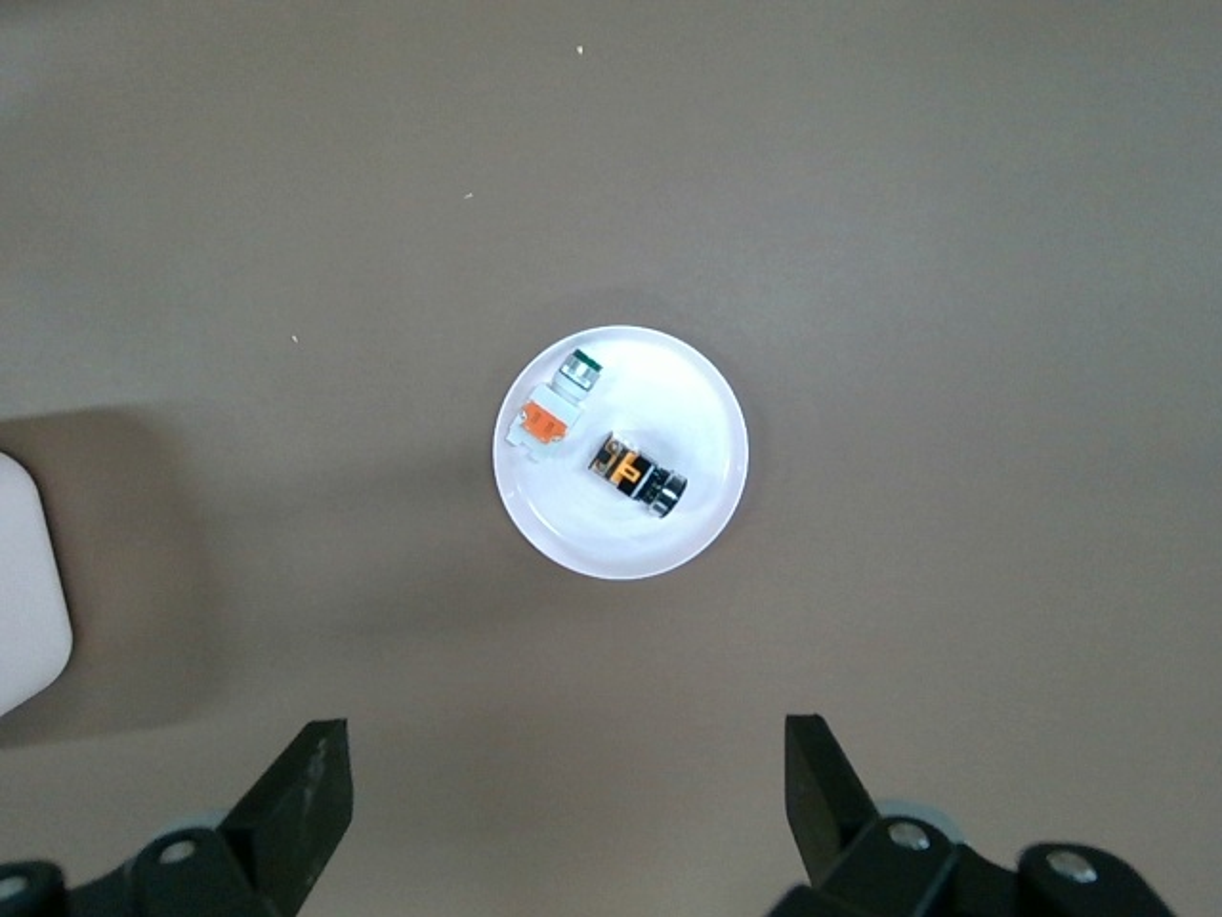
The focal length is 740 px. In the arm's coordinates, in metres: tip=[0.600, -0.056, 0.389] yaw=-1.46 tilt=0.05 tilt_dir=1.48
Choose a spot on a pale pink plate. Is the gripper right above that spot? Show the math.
Pale pink plate: at (611, 539)
Spot straight below the gripper: (621, 492)
Error right in the image: about -0.010 m
Error up in the image: about -0.041 m
Image right, in the arm's axes = (cos(yaw), sin(yaw)) = (cos(-1.46), sin(-1.46)) = (0.111, -0.994)
Image up, in the arm's axes = (-sin(yaw), cos(yaw)) = (0.994, 0.111)
Move = error right * image right + error up * image up = -0.010 * (0.111, -0.994) + (-0.041) * (0.994, 0.111) = (-0.042, 0.005) m
Goal = tip + move = (0.600, -0.056) + (-0.042, 0.005) = (0.558, -0.051) m
Distance to move = sqrt((-0.042)^2 + 0.005^2) = 0.042 m
Lined up (within 0.02 m)? 0.042 >= 0.02, so no
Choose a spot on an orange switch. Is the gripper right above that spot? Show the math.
Orange switch: at (636, 474)
Spot straight below the gripper: (621, 492)
Error right in the image: about 0.010 m
Error up in the image: about 0.012 m
Image right, in the arm's axes = (cos(yaw), sin(yaw)) = (cos(-1.46), sin(-1.46)) = (0.111, -0.994)
Image up, in the arm's axes = (-sin(yaw), cos(yaw)) = (0.994, 0.111)
Move = error right * image right + error up * image up = 0.010 * (0.111, -0.994) + 0.012 * (0.994, 0.111) = (0.013, -0.009) m
Goal = tip + move = (0.600, -0.056) + (0.013, -0.009) = (0.613, -0.065) m
Distance to move = sqrt(0.013^2 + (-0.009)^2) = 0.016 m
Lined up (within 0.02 m)? 0.016 < 0.02, so yes
